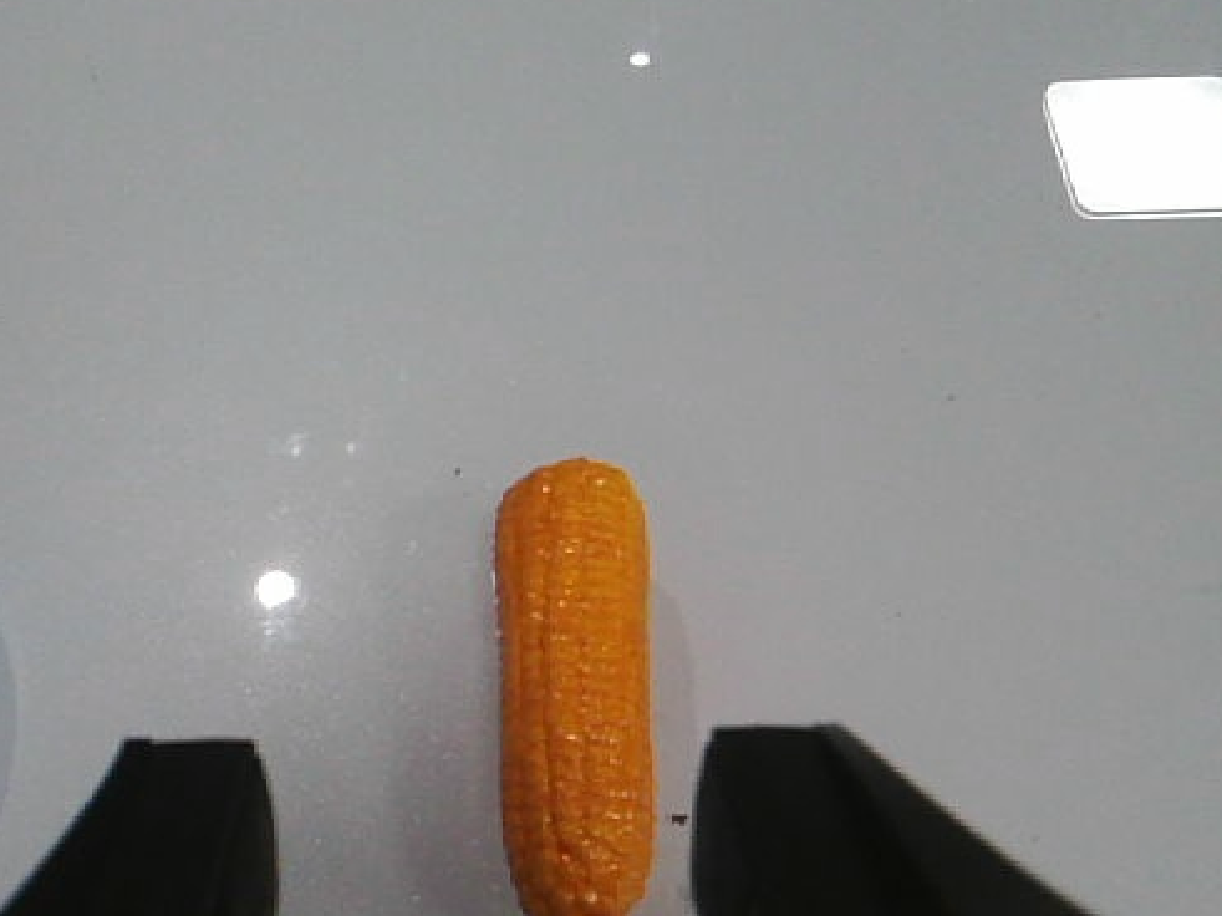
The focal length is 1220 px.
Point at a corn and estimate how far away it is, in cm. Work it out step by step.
Pixel: (571, 521)
Edges: (504, 713), (648, 710)
Size in pixels = √((648 − 504)² + (713 − 710)²) = 144 px
Physical size ≈ 3.7 cm
Depth = focal length × physical size / size in pixels = 1220 × 3.7 / 144 = 31.3 cm
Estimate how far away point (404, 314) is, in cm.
44.3
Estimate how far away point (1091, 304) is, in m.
0.416
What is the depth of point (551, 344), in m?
0.429
